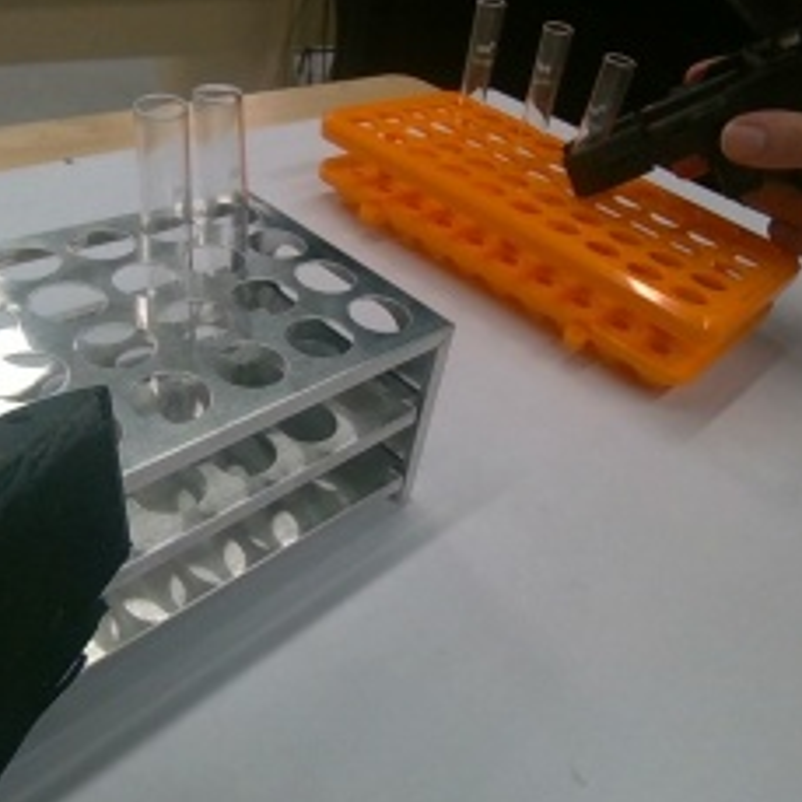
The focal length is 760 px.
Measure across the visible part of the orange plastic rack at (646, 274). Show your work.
True span ≈ 24.0 cm
Opposite edges: (323, 128), (747, 331)
Apparent span = √((747 − 323)² + (331 − 128)²) = 470 px
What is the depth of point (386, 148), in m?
0.40
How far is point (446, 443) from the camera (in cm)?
30.0
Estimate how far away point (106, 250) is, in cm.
22.5
